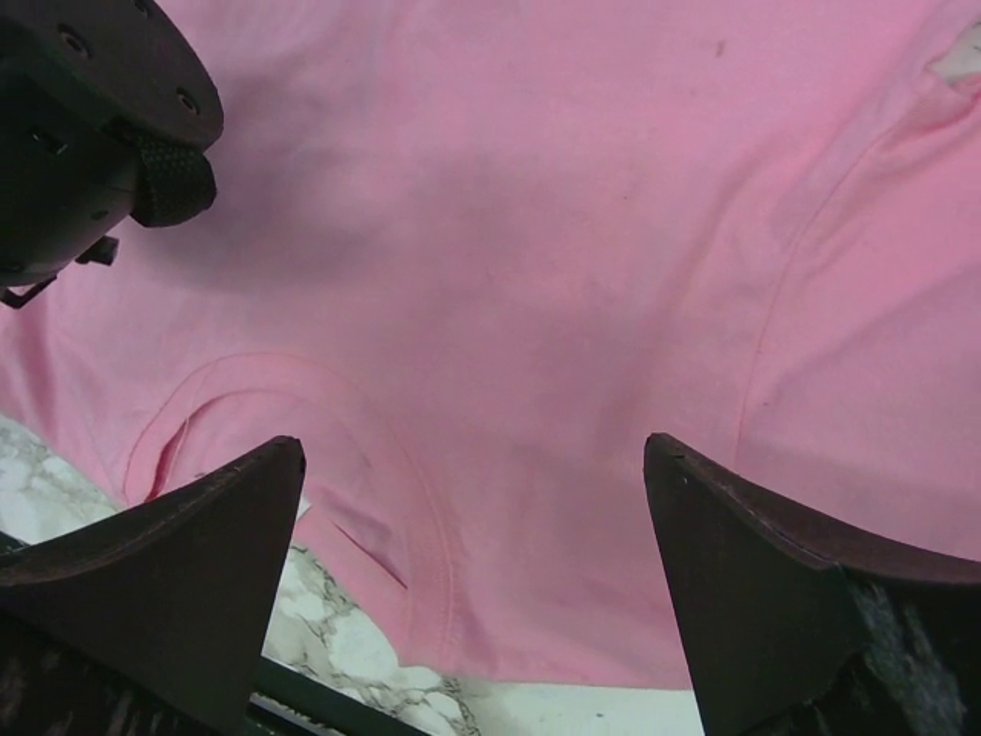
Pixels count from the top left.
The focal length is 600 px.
Along the gripper's pointing direction, would the pink T-shirt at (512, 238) lie beyond a 8 inches advance? True or false?
Answer:
false
Find the left/right offset of the pink T-shirt relative to the tips of the gripper.
Answer:
right: 0.5 inches
